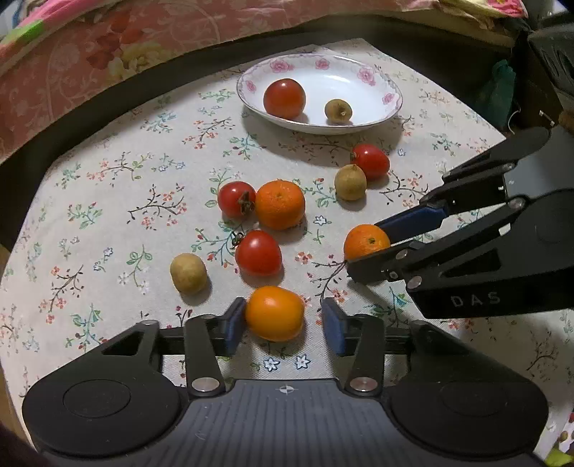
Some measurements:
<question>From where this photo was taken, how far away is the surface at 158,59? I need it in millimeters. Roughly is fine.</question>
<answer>Approximately 252 mm</answer>
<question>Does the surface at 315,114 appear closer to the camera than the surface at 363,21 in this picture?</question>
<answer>Yep</answer>
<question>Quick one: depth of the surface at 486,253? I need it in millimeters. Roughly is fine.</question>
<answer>Approximately 76 mm</answer>
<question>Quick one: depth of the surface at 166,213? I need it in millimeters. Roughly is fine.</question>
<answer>Approximately 203 mm</answer>
